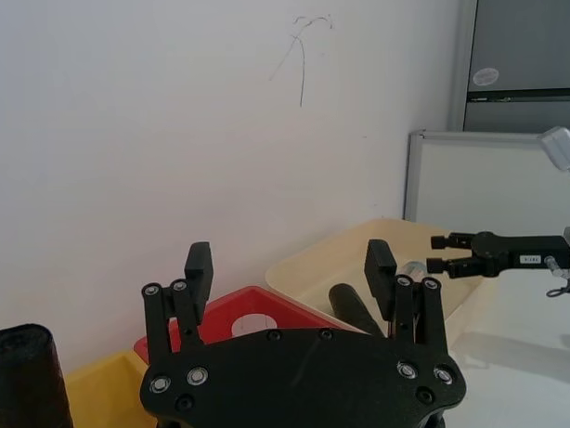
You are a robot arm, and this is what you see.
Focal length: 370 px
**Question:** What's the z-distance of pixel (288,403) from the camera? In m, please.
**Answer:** approximately 0.11 m

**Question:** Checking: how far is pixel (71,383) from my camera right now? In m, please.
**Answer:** approximately 0.35 m

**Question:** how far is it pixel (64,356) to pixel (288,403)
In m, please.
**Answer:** approximately 0.39 m

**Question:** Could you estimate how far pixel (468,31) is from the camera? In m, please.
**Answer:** approximately 1.13 m

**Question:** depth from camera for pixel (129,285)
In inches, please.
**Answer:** approximately 18 in

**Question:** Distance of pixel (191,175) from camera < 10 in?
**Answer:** no

